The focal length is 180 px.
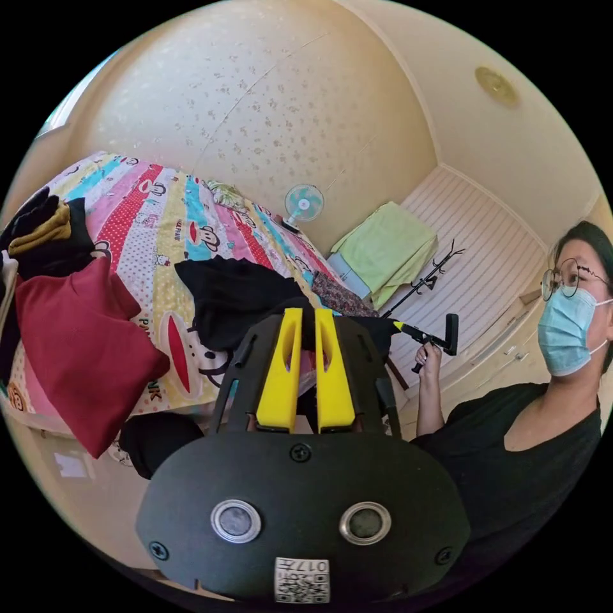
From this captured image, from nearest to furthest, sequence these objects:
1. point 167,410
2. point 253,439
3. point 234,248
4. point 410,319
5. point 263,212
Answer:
point 253,439
point 167,410
point 234,248
point 263,212
point 410,319

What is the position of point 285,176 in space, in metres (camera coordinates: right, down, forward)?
(-0.249, -1.351, 1.487)

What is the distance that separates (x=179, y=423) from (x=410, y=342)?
107.86 inches

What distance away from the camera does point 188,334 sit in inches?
14.11

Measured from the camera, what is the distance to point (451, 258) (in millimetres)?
1943

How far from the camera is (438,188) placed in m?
1.957

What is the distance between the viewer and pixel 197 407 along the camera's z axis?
0.978 feet

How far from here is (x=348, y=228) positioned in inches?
95.88

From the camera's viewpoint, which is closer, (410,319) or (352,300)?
(352,300)

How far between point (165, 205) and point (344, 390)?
1.035 meters

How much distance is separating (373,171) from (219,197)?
1905 mm

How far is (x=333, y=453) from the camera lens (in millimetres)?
46

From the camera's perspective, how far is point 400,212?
2166mm

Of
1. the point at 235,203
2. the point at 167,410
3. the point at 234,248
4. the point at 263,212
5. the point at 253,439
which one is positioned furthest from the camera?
the point at 263,212

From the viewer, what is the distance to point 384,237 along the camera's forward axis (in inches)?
86.85

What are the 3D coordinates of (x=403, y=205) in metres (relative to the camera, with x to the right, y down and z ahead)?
(1.500, -1.717, 2.365)

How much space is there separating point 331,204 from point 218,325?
7.044 feet

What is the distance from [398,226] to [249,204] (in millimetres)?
1922

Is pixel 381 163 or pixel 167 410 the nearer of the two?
pixel 167 410

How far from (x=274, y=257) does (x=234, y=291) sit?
0.524 meters

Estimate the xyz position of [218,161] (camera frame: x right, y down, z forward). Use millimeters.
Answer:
(-785, -1280, 1088)

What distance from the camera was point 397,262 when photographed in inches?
82.47

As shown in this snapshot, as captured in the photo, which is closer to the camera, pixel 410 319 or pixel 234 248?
pixel 234 248
